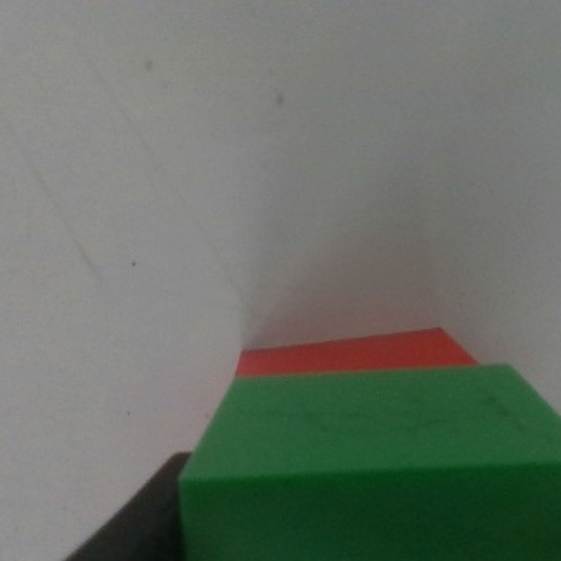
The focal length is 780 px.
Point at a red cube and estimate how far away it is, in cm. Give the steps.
Position in the image: (357, 354)
Edges: (240, 359), (460, 346)
Apparent size = sqrt((460 - 240)^2 + (359 - 346)^2) = 220 px
Physical size ≈ 5.3 cm
Depth = focal length * physical size / apparent size = 780 * 5.3 / 220 = 18.8 cm
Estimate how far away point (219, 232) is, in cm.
18.2
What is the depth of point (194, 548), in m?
0.097
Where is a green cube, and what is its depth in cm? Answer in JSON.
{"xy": [393, 504], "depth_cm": 10.0}
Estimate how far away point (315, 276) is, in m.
0.187
